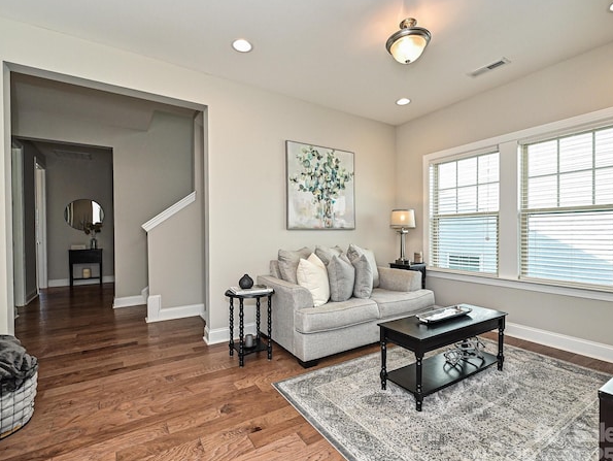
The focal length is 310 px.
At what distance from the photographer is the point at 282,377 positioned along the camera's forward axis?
256 cm

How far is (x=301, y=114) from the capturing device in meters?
4.03

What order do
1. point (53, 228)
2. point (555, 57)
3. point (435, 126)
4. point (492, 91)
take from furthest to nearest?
point (53, 228) > point (435, 126) > point (492, 91) > point (555, 57)

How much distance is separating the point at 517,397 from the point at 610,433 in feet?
5.08

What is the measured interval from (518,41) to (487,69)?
481 mm

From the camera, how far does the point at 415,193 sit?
184 inches

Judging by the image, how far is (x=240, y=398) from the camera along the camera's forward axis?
225 cm

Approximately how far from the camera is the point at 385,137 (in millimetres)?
4877

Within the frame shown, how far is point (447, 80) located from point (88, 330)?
16.8 feet

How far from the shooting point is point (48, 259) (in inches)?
277

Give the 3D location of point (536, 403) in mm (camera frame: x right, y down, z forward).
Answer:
(1575, 1187, 2109)

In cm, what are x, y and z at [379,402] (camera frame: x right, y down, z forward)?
(51, 120, 216)

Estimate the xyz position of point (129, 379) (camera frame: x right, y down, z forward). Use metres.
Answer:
(-1.45, 1.22, 2.58)

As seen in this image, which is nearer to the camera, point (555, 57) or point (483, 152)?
point (555, 57)

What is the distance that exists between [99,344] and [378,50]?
4.07 metres

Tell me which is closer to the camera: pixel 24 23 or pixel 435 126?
pixel 24 23

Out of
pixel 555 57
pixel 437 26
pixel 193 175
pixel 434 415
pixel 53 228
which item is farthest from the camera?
pixel 53 228

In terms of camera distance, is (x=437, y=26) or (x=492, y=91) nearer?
(x=437, y=26)

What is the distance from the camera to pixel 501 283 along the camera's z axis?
360 cm

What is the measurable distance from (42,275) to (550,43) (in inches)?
365

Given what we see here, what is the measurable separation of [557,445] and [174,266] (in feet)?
14.2

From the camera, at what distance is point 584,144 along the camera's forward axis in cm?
302

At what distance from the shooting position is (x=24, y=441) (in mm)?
1810
